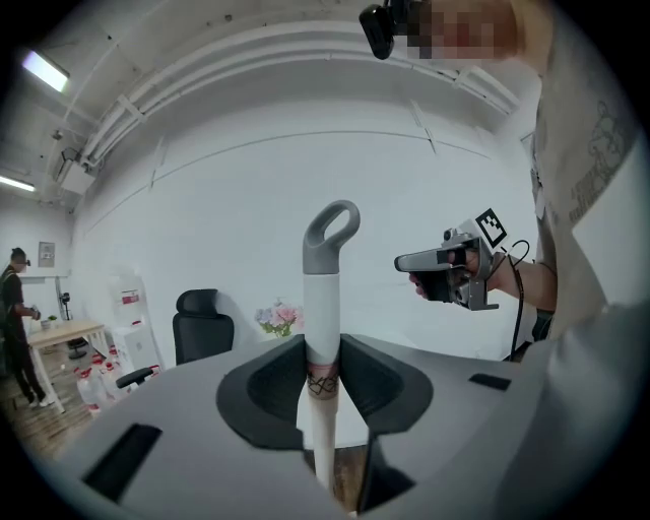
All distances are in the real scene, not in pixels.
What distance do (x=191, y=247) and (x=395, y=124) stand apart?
1.815m

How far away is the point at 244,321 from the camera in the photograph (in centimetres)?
86.9

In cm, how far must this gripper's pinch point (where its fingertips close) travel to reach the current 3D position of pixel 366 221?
86.6

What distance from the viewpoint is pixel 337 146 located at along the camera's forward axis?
2.971 ft

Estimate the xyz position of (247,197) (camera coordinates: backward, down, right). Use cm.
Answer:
(-89.0, -40.5, -49.1)

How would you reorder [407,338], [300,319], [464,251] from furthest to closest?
[407,338]
[300,319]
[464,251]

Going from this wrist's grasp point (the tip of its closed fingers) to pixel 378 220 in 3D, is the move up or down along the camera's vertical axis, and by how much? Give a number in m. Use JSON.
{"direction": "up", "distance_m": 0.294}

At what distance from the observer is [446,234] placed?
0.797ft

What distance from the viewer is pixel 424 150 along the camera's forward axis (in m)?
0.921

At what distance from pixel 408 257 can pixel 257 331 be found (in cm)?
96.2

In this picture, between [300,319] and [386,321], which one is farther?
[386,321]

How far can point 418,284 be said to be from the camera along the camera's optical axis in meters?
0.244

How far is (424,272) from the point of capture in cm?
23.6

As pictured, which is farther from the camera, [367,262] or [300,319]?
[367,262]

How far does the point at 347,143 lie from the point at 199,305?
1441mm

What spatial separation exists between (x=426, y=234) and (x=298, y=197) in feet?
2.810

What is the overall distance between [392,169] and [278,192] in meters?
0.777

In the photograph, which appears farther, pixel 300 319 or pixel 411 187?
pixel 411 187

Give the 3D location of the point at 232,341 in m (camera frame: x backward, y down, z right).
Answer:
(-0.724, 0.457, -0.510)

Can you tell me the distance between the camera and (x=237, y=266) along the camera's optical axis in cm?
87.9

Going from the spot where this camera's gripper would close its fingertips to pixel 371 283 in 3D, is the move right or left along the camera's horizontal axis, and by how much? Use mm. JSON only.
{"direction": "right", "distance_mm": 274}

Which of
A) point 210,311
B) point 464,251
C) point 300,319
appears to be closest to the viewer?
point 464,251

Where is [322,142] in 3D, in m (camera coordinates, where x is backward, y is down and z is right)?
(-0.905, -0.812, -0.007)

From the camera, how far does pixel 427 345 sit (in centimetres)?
86.6

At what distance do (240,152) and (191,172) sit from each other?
0.453 meters

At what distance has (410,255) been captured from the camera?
21.6 cm

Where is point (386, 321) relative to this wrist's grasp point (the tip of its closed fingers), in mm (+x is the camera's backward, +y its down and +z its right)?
(-760, 326, 380)
